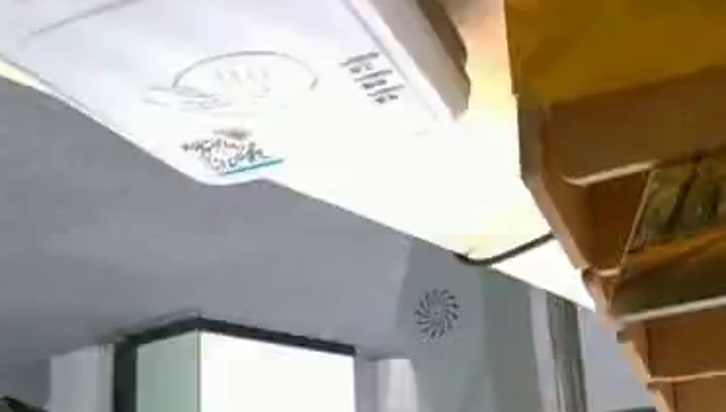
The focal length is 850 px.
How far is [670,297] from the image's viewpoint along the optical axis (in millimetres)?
111

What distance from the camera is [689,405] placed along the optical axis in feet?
0.745

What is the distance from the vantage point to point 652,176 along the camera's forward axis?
155 millimetres

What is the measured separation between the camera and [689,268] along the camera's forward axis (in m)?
0.115

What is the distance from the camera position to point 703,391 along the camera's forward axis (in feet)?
0.739
